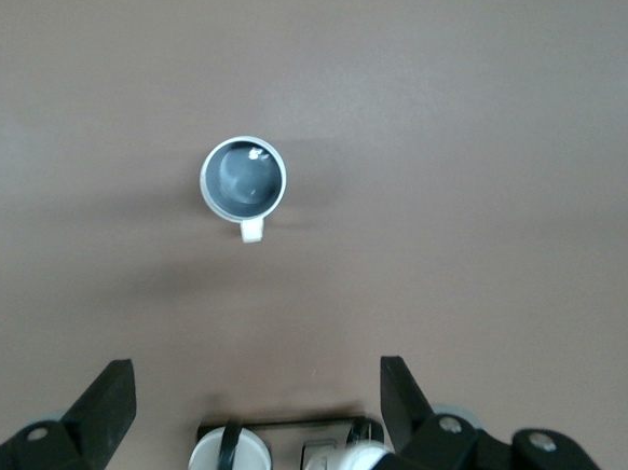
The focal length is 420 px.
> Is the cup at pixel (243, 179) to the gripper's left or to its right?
My answer: left.
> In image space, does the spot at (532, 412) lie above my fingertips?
No.
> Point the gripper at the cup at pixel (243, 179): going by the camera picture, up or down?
That's a move up.
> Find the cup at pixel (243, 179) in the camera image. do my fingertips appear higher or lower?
In the camera image, the fingertips appear lower than the cup at pixel (243, 179).
